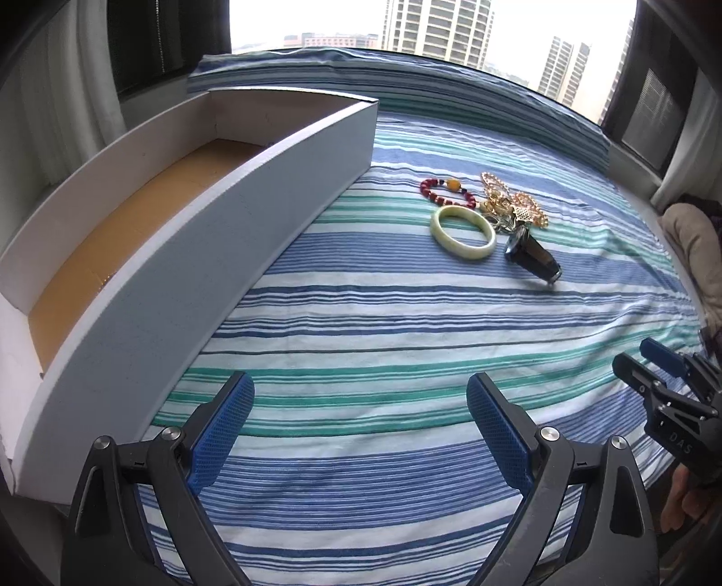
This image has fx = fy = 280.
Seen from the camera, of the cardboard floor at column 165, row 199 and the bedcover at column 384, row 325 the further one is the cardboard floor.
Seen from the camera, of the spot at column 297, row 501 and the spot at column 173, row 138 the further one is the spot at column 173, row 138.
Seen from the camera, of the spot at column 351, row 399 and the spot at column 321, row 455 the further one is the spot at column 351, row 399.
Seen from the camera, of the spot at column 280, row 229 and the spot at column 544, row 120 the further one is the spot at column 544, row 120.
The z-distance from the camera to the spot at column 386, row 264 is 26 cm.
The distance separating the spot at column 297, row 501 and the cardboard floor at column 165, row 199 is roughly 38 cm.
